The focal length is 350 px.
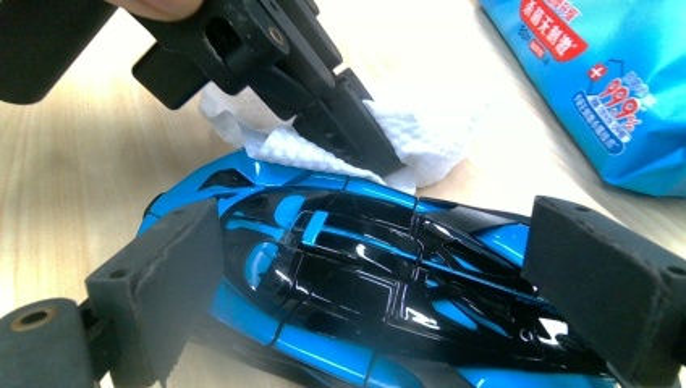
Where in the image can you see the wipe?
(421,141)

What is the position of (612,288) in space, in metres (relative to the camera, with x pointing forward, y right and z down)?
(0.063, 0.049, 0.017)

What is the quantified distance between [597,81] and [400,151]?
0.331 feet

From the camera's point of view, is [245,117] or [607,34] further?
[607,34]

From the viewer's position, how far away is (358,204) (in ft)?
0.35

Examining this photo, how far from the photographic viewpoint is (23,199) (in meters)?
0.14

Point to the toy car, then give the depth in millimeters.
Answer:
(356, 274), 88 millimeters

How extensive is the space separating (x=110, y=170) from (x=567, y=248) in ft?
0.55

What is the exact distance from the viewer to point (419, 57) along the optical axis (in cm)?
21.5

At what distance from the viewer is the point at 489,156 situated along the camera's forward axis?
16.4 centimetres

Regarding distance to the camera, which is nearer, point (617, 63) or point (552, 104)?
point (617, 63)

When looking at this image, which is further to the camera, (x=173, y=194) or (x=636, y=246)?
(x=173, y=194)

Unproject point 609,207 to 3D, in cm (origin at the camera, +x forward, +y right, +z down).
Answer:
(14.7, 11.2, 0.6)

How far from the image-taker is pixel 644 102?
13.1 centimetres

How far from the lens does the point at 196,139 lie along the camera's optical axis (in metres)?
0.17

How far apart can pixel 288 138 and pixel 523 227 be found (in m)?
0.08

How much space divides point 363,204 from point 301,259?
26 millimetres

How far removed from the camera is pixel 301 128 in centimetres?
11.7

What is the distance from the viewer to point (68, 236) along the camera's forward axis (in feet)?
0.43
